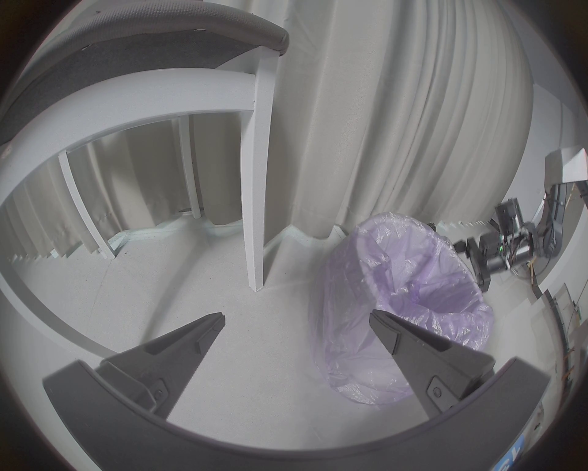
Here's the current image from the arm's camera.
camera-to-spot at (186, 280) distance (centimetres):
35.5
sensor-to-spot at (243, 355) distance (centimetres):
26.2
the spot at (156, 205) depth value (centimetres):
41.0
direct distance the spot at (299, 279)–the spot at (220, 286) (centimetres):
20.4
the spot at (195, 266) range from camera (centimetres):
39.2
